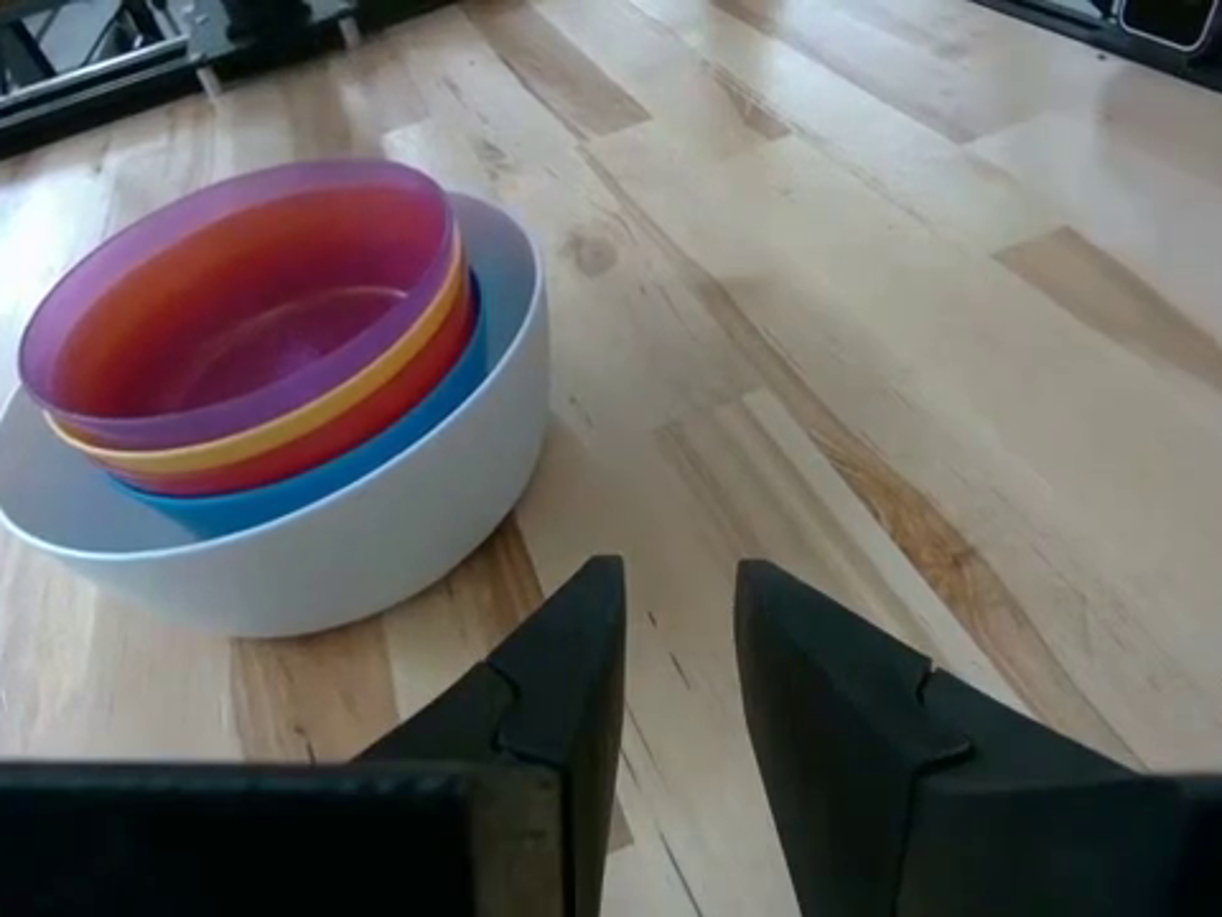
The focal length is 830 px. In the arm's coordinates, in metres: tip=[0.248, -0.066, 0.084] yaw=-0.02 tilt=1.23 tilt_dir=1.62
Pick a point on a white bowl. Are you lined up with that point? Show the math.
White bowl: pixel (316, 569)
Going straight down, the gripper lands at: (750, 887)
Gap right in the picture ≈ -0.090 m
Gap up in the picture ≈ 0.062 m
Picture right, in the arm's axes = (cos(yaw), sin(yaw)) = (cos(-0.02), sin(-0.02)) = (1.000, -0.020)
Picture up, in the arm's axes = (-sin(yaw), cos(yaw)) = (0.020, 1.000)
Move = gap right · picture right + gap up · picture up = -0.090 · (1.000, -0.020) + 0.062 · (0.020, 1.000) = (-0.089, 0.064) m
Target = tip + move = (0.248, -0.066) + (-0.089, 0.064) = (0.159, -0.002) m
Length of the move = √((-0.089)² + 0.064²) = 0.110 m
Lined up (within 0.02 m)? 0.110 ≥ 0.02, so no
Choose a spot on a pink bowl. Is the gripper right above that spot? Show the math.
Pink bowl: pixel (255, 291)
Going straight down, the gripper lands at: (750, 887)
Gap right in the picture ≈ -0.135 m
Gap up in the picture ≈ 0.174 m
Picture right, in the arm's axes = (cos(yaw), sin(yaw)) = (cos(-0.02), sin(-0.02)) = (1.000, -0.020)
Picture up, in the arm's axes = (-sin(yaw), cos(yaw)) = (0.020, 1.000)
Move = gap right · picture right + gap up · picture up = -0.135 · (1.000, -0.020) + 0.174 · (0.020, 1.000) = (-0.132, 0.177) m
Target = tip + move = (0.248, -0.066) + (-0.132, 0.177) = (0.116, 0.111) m
Length of the move = √((-0.132)² + 0.177²) = 0.221 m
Lined up (within 0.02 m)? 0.221 ≥ 0.02, so no
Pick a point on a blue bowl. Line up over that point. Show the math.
Blue bowl: pixel (301, 492)
Going straight down, the gripper lands at: (750, 887)
Gap right in the picture ≈ -0.092 m
Gap up in the picture ≈ 0.074 m
Picture right, in the arm's axes = (cos(yaw), sin(yaw)) = (cos(-0.02), sin(-0.02)) = (1.000, -0.020)
Picture up, in the arm's axes = (-sin(yaw), cos(yaw)) = (0.020, 1.000)
Move = gap right · picture right + gap up · picture up = -0.092 · (1.000, -0.020) + 0.074 · (0.020, 1.000) = (-0.091, 0.076) m
Target = tip + move = (0.248, -0.066) + (-0.091, 0.076) = (0.157, 0.010) m
Length of the move = √((-0.091)² + 0.076²) = 0.119 m
Lined up before the move (within 0.02 m)? 0.119 ≥ 0.02, so no
